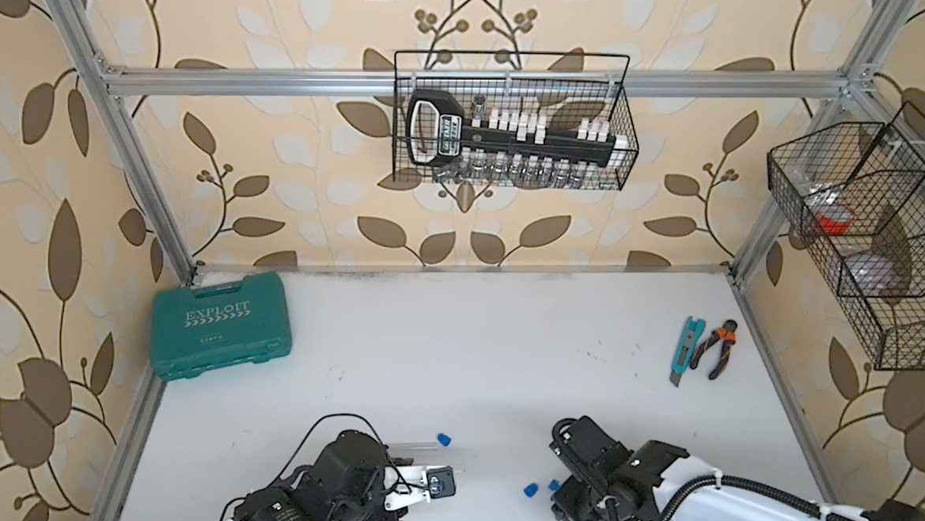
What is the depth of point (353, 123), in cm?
100.8
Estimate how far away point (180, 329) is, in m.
1.07
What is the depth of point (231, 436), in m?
0.99
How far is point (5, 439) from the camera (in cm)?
75.2
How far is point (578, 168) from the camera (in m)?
0.88
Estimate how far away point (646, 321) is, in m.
1.13
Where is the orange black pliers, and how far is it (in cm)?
(725, 336), 110.5 cm
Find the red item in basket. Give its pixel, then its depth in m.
(834, 219), 0.823 m
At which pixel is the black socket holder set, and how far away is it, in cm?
(437, 132), 86.3 cm
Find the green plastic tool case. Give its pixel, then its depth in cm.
(203, 327), 107.4 cm
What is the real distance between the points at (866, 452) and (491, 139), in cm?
76.9
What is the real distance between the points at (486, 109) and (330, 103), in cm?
30.1
